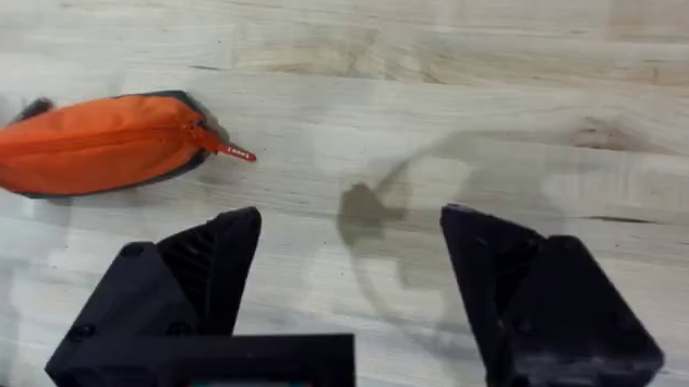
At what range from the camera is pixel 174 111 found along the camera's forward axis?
0.352m

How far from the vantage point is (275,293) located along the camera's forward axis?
0.397 metres

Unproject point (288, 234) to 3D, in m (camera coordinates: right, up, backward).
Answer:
(-0.055, -0.041, -0.391)

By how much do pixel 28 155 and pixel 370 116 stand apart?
290 mm

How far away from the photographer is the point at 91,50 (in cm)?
42.2

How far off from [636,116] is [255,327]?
1.294 feet

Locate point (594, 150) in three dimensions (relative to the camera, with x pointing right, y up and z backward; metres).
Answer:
(0.213, 0.036, -0.336)

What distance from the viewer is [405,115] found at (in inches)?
14.33

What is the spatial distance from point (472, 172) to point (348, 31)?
0.174 metres

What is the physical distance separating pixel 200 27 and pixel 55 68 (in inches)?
6.87

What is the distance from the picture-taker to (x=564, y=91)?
338 millimetres

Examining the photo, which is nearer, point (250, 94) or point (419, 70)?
point (419, 70)

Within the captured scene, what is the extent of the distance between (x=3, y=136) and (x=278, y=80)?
9.19 inches

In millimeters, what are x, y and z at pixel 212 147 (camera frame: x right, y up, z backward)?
(-122, 43, -369)

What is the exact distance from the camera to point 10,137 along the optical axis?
0.330 meters

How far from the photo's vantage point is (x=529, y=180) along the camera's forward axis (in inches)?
13.67

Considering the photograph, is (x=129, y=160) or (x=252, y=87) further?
(x=252, y=87)

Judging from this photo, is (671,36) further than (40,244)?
No

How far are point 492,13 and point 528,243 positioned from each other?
276 millimetres

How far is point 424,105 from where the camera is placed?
0.360 metres

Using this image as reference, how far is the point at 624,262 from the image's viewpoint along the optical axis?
336 mm
